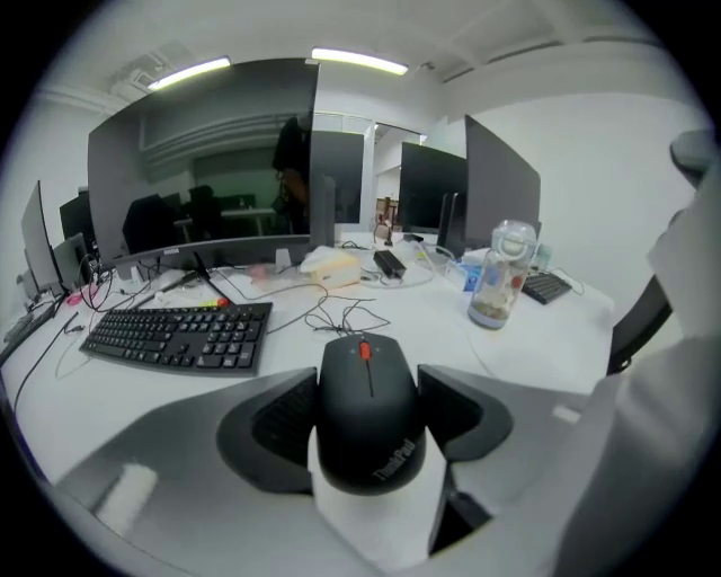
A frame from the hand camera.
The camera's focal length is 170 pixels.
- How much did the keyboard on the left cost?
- Can't tell from the photo
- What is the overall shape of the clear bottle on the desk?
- Roughly cylindrical
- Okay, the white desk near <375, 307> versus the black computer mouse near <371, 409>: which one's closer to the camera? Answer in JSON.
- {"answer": "black computer mouse"}
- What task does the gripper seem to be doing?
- Gripping a computer mouse
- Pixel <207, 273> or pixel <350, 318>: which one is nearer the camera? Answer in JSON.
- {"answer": "pixel <350, 318>"}
